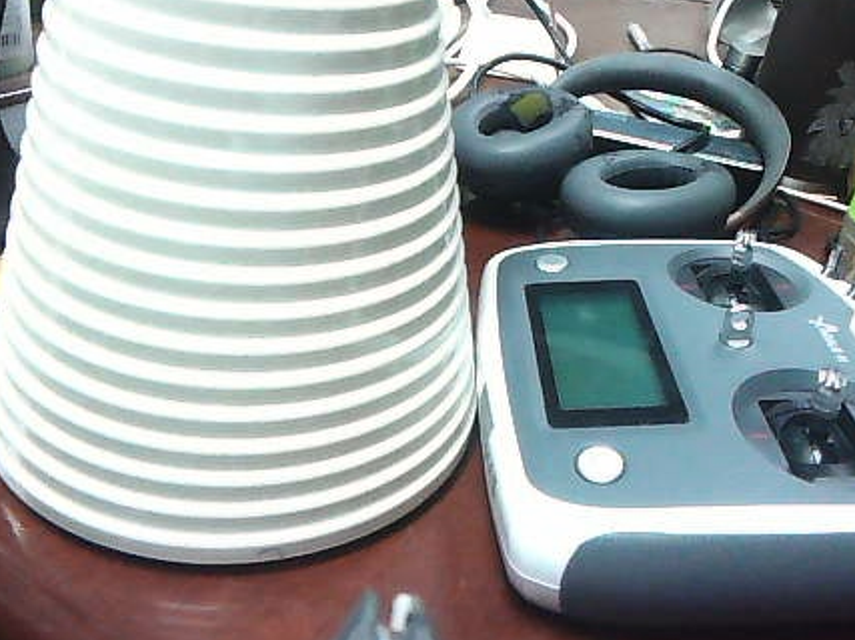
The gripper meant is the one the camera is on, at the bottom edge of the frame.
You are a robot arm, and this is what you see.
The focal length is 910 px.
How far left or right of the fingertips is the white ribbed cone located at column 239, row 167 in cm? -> 5.2 left
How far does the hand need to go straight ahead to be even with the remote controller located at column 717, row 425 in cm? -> 15.8
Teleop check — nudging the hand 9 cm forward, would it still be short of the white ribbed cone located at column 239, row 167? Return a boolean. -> true
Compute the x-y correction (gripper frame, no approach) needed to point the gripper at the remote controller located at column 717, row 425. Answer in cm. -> 8.3 right and 9.9 down
